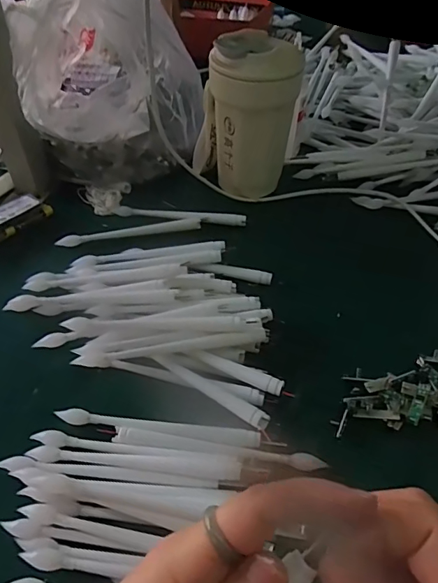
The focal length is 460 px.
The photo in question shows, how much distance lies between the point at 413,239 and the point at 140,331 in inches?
13.97

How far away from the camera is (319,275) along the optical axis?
1.947 ft

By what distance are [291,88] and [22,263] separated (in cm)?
31.2

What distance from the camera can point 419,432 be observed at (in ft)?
1.074

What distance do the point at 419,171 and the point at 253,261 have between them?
0.224 metres

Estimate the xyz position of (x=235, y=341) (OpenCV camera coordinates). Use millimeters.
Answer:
(13, 39, 357)

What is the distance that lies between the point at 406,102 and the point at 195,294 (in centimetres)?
37.9

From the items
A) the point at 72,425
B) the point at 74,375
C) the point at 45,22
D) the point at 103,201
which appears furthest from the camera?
the point at 103,201

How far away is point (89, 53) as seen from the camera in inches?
22.45

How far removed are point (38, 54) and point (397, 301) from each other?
17.97 inches

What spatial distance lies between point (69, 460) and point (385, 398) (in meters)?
0.227

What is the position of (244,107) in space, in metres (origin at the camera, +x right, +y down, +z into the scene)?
(0.024, -0.178, 0.444)

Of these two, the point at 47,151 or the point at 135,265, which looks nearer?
the point at 135,265

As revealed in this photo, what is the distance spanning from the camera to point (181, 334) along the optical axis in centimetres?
35.8

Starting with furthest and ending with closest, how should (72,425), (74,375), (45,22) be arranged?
(45,22) > (74,375) > (72,425)

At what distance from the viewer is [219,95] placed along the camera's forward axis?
1.465 ft

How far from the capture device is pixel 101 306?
38.5cm

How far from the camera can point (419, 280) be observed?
536 millimetres

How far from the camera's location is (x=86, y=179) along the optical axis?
521mm

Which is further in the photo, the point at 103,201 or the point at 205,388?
the point at 103,201

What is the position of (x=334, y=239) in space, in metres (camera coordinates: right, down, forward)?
(0.147, -0.067, 0.582)

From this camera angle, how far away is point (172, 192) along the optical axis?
548 mm
